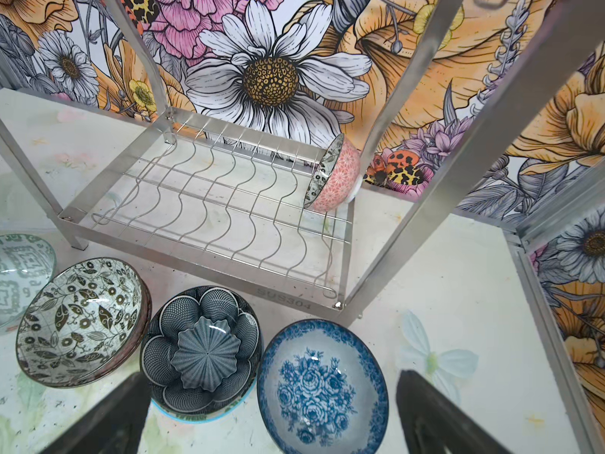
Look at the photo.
Operator: is the robot's gripper to the right of the blue-white floral bowl at pixel (321, 385)? Return a boolean.
Robot: false
Operator: Of the black-and-white floral bowl at pixel (203, 339) and the dish rack at pixel (210, 180), which one is closer to the gripper's fingertips?
Robot: the black-and-white floral bowl
Operator: Seen from the camera, does the blue-white floral bowl at pixel (321, 385) have to move closer or farther to get over to the dish rack at pixel (210, 180)?
Robot: farther
